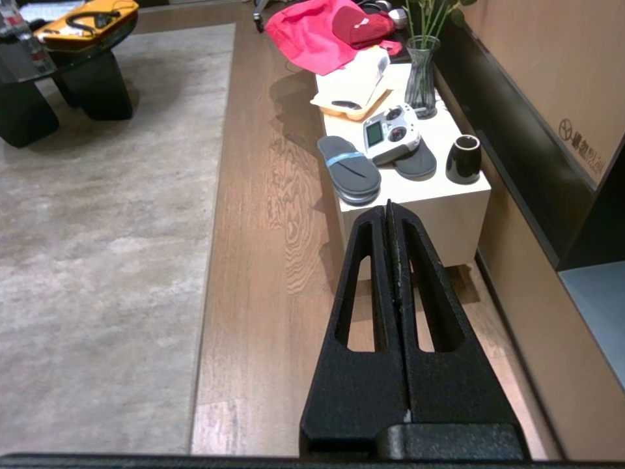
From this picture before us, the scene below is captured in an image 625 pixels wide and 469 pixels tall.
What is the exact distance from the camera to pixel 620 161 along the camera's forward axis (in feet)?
2.23

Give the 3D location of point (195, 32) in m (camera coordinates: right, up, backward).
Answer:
(-0.783, 1.355, -2.841)

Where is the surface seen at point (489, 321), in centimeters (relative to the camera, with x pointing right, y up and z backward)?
(52.6, -25.8, -120.5)

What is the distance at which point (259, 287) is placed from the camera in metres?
1.39

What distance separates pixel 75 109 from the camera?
90.76 inches

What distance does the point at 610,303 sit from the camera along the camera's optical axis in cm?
80.0

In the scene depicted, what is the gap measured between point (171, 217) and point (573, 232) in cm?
137.7

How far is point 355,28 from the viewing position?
5.136 feet

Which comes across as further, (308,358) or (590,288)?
(308,358)

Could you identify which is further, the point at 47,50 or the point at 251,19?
the point at 251,19

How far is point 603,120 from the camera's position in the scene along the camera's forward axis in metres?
0.69

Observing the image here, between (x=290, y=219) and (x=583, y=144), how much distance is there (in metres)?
1.03

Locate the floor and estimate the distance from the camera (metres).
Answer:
(259, 273), 1.429 metres

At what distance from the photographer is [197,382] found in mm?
1198

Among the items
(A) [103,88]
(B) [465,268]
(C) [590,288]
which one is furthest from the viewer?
(A) [103,88]

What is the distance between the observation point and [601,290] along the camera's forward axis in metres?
0.82

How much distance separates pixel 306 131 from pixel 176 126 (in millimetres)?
652

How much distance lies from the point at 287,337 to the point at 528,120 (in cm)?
87.4
